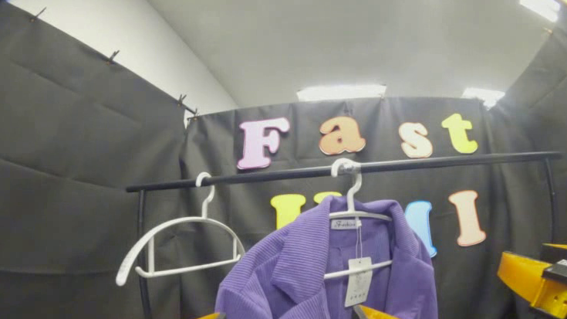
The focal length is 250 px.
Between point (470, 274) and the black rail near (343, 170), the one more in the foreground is the black rail near (343, 170).
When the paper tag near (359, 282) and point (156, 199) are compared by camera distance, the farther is point (156, 199).
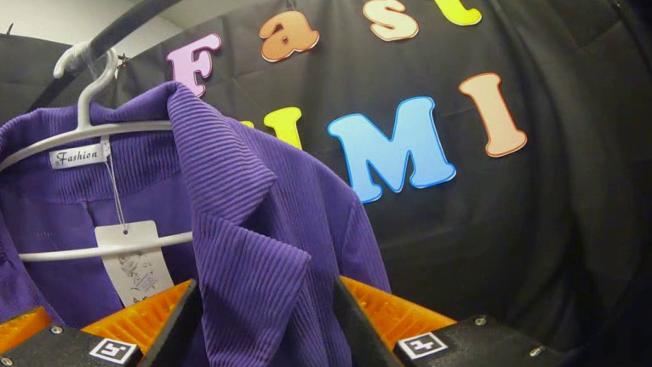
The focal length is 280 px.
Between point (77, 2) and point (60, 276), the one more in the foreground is point (60, 276).
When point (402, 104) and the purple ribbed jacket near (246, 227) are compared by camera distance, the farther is point (402, 104).
